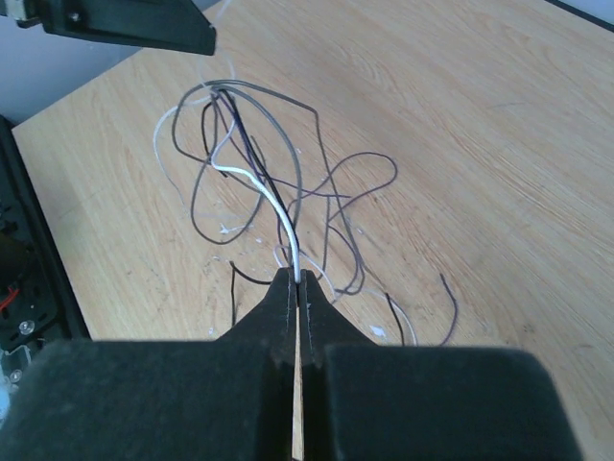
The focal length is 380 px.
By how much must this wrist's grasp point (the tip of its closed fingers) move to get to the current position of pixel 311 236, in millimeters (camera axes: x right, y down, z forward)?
(8, -14, 259)

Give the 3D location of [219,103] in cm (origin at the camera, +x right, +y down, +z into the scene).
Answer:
(-12.5, -18.0, 52.2)

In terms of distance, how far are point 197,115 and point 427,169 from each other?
31.7 cm

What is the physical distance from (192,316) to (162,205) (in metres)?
0.152

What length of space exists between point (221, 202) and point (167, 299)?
12.6cm

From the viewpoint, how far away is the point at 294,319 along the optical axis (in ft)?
0.311

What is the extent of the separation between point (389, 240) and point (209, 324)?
0.204 metres

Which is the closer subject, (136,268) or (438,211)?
(438,211)

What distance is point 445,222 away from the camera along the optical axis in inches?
15.23

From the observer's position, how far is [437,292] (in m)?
0.358

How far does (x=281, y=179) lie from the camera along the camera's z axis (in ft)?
1.466

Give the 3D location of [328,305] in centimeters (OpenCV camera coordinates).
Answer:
(0.5, 2.0, 10.4)

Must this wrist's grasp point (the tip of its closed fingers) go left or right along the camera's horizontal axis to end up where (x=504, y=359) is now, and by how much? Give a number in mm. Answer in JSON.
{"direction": "right", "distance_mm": 23}

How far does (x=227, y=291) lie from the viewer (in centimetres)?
39.8

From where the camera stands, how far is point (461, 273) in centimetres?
36.2

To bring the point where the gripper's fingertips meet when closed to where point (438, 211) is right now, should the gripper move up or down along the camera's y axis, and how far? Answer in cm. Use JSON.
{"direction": "up", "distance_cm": 4.0}

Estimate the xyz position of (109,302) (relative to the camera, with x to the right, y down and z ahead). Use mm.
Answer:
(-223, 77, 417)

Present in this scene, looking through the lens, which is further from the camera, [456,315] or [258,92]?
[258,92]

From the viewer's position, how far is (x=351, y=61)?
51.0 cm

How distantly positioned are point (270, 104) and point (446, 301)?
33.4cm

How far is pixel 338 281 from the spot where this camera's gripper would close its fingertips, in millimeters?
236

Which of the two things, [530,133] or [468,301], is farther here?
[530,133]

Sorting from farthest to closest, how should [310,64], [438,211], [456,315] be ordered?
1. [310,64]
2. [438,211]
3. [456,315]

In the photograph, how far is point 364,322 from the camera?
0.358 m

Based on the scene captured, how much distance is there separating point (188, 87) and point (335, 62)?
8.49 inches

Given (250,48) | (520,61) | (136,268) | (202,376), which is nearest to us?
(202,376)

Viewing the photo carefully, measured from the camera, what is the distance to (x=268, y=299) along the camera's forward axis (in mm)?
108
